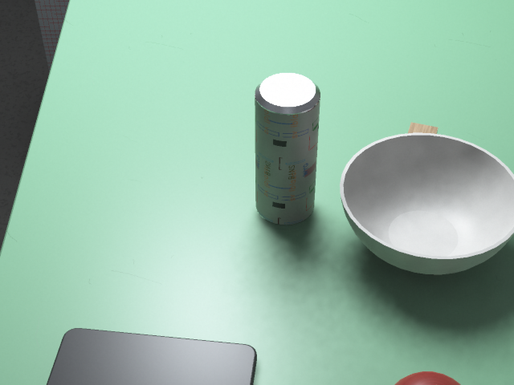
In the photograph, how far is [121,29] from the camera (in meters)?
1.015

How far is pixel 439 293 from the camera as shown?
2.394 ft

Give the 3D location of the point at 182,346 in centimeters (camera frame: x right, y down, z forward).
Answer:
(-5.7, 11.9, 68.2)

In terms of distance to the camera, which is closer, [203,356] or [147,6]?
[203,356]

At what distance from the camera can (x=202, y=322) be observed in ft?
2.325

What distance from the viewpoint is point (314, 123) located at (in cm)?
71.5

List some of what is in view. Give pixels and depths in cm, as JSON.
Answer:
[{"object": "bowl", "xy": [429, 202], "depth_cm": 79.8}]

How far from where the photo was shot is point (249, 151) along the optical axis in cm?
86.0

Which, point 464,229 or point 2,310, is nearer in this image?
point 2,310

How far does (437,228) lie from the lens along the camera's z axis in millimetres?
777

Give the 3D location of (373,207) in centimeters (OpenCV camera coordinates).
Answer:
(10.4, 1.3, 78.5)

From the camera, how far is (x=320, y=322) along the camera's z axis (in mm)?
709

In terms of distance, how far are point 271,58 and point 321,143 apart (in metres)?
0.152

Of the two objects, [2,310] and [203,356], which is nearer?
[203,356]

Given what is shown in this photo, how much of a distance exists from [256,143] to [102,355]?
214 mm

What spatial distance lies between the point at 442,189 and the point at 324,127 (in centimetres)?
14.6

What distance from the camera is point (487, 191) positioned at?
2.539 ft

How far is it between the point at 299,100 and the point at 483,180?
19.4cm
